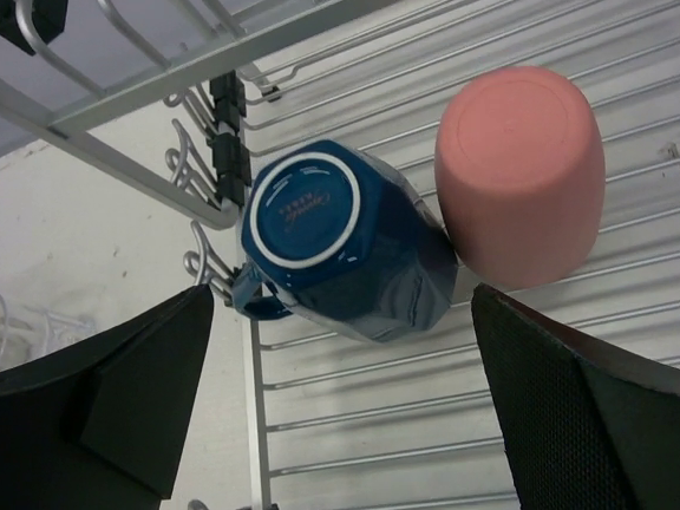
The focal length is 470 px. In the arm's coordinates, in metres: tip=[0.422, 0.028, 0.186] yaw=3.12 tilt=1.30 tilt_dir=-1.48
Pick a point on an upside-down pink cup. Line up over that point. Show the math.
Upside-down pink cup: at (522, 174)
Going straight down, the gripper lands at: (393, 325)
Offset right in the image ~ 0.060 m
Offset up in the image ~ 0.038 m
Image right, in the arm's axes = (cos(yaw), sin(yaw)) = (cos(3.12), sin(3.12)) = (-1.000, 0.022)
Image up, in the arm's axes = (-sin(yaw), cos(yaw)) = (-0.022, -1.000)
Move = offset right * image right + offset up * image up = 0.060 * (-1.000, 0.022) + 0.038 * (-0.022, -1.000) = (-0.061, -0.037) m
New position = tip + move = (0.422, 0.028) + (-0.061, -0.037) = (0.361, -0.009) m
Length of the move = sqrt((-0.061)**2 + (-0.037)**2) = 0.071 m
Lined up before moving (within 0.02 m)? 0.071 >= 0.02, so no
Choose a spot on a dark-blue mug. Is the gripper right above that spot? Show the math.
Dark-blue mug: at (340, 240)
Going straight down, the gripper lands at: (393, 325)
Offset right in the image ~ -0.003 m
Offset up in the image ~ 0.021 m
Image right, in the arm's axes = (cos(yaw), sin(yaw)) = (cos(3.12), sin(3.12)) = (-1.000, 0.022)
Image up, in the arm's axes = (-sin(yaw), cos(yaw)) = (-0.022, -1.000)
Move = offset right * image right + offset up * image up = -0.003 * (-1.000, 0.022) + 0.021 * (-0.022, -1.000) = (0.003, -0.021) m
New position = tip + move = (0.422, 0.028) + (0.003, -0.021) = (0.425, 0.007) m
Length of the move = sqrt(0.003**2 + (-0.021)**2) = 0.021 m
Lined up (within 0.02 m)? 0.021 >= 0.02, so no
